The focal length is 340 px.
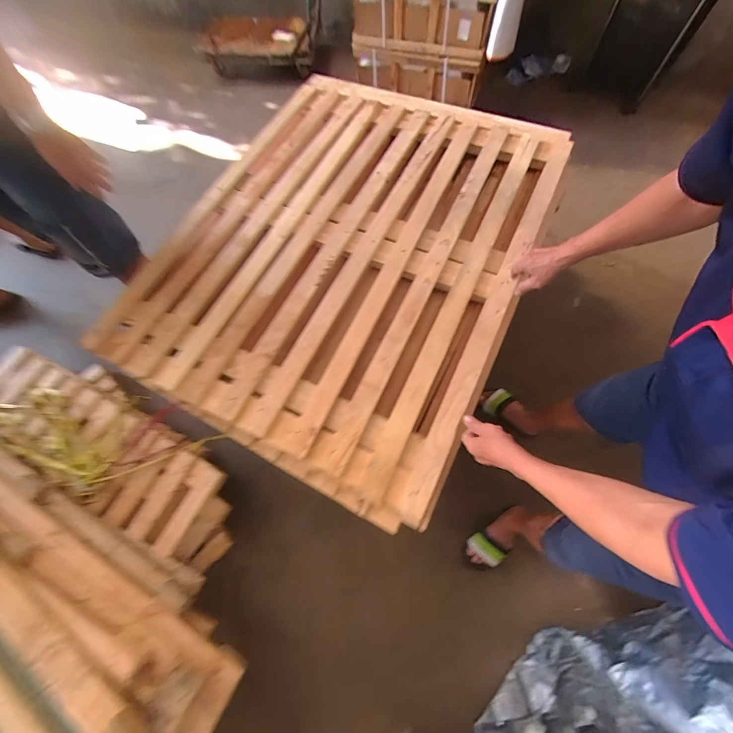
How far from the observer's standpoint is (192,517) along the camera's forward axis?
1.007 meters

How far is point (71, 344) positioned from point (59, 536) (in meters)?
1.147

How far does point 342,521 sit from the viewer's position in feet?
4.219

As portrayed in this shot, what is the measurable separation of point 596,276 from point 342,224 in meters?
1.157

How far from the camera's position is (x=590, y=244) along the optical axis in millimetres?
555

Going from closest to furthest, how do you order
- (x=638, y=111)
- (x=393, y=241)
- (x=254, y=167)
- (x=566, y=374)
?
(x=393, y=241), (x=254, y=167), (x=566, y=374), (x=638, y=111)

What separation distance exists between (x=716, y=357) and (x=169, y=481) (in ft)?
4.002

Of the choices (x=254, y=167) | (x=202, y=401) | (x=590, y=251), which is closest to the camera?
(x=590, y=251)

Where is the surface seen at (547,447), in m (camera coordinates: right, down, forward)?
(0.641, 0.288, 1.192)

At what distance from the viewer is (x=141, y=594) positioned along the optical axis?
2.726 ft

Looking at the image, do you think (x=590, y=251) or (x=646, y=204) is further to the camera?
(x=590, y=251)

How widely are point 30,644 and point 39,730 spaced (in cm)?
15.7

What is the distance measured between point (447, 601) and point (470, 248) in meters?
1.164

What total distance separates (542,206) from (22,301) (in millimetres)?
2271

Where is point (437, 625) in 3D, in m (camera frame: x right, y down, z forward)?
(0.240, 0.878, 1.138)

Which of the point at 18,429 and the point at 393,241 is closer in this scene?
the point at 393,241

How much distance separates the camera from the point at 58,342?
5.333 feet

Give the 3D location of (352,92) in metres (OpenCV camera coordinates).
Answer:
(-0.049, -0.980, 1.201)

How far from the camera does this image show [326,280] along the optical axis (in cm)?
89.9

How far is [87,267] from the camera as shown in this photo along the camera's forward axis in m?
1.010

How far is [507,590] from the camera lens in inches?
45.18

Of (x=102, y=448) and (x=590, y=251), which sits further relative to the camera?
(x=102, y=448)

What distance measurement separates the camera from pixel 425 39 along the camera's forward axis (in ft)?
6.082
